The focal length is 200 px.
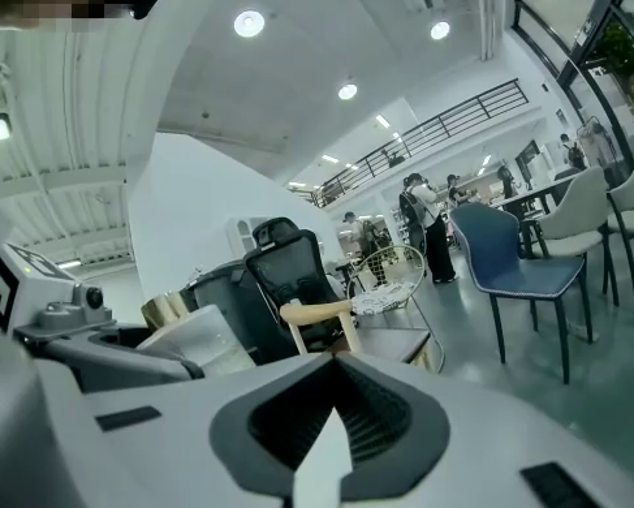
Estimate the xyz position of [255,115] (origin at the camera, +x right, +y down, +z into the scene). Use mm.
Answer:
(-1818, -3966, 4929)

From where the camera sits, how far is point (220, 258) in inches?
101.35

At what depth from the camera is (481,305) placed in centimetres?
129.6

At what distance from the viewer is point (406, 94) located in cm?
469.4

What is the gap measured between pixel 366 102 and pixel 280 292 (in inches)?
253.56

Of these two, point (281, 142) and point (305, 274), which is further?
point (281, 142)

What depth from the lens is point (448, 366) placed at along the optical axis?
87.6 cm

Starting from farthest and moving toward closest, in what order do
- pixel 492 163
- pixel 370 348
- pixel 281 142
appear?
pixel 281 142 > pixel 492 163 > pixel 370 348

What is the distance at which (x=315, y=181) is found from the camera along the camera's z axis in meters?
7.077

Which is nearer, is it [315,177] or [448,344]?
[448,344]

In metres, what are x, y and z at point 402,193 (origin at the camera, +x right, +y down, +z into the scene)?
(1.082, -0.778, 2.302)

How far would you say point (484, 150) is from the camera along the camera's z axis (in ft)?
13.011

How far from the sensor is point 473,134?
362.6cm

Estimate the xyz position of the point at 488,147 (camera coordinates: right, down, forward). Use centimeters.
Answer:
(461.7, -296.0, 384.4)

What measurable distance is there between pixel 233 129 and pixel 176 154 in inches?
136.82

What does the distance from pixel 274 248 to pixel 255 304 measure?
0.617 metres

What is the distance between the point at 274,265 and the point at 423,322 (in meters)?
1.318

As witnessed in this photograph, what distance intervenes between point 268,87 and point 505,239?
19.372 feet

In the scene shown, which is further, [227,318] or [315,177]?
[315,177]

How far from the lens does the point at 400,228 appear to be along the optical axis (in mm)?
5238

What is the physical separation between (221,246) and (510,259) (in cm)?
301.0

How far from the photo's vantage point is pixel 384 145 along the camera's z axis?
5327 mm

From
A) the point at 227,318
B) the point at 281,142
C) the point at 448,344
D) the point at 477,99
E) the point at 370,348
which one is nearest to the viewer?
the point at 370,348
